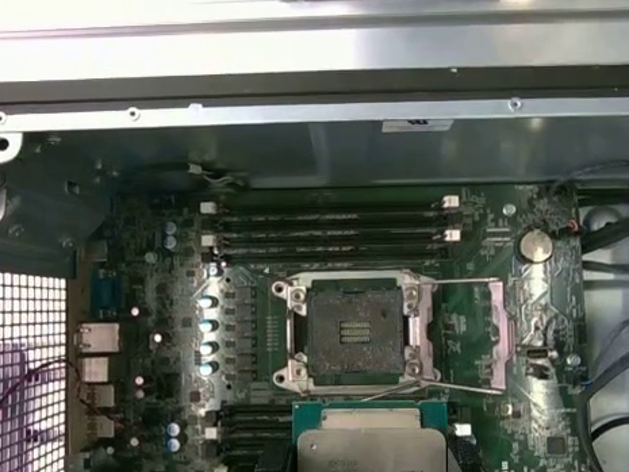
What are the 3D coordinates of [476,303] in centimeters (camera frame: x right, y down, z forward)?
(10.1, 4.2, 32.9)

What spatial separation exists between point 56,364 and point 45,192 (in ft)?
0.340

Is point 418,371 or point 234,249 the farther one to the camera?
point 234,249

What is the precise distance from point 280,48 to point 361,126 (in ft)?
0.567

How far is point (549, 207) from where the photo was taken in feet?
1.091

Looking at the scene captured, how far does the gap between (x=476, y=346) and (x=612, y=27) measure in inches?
9.16

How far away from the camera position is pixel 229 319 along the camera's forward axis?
1.101 ft

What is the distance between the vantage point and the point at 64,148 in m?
0.251

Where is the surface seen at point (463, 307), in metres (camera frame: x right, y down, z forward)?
(0.093, 0.045, 0.329)

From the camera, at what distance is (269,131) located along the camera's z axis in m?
0.243

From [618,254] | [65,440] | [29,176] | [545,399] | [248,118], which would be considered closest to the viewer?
[248,118]

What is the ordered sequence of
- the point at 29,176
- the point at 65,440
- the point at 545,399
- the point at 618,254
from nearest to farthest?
the point at 29,176 < the point at 65,440 < the point at 545,399 < the point at 618,254

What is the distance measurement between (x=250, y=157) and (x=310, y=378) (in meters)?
0.138

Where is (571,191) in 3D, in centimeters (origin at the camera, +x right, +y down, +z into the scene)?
(16.2, -2.8, 33.2)

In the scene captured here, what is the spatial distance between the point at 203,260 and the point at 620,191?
10.67 inches

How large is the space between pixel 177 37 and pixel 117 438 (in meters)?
0.269

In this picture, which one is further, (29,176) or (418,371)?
(418,371)

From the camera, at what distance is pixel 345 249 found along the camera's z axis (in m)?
0.337

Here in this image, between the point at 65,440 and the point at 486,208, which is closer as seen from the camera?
the point at 65,440

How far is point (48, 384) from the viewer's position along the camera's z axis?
0.284 m

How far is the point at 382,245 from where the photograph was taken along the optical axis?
1.100 feet

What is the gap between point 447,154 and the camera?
27.6cm

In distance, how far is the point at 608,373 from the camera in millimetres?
282
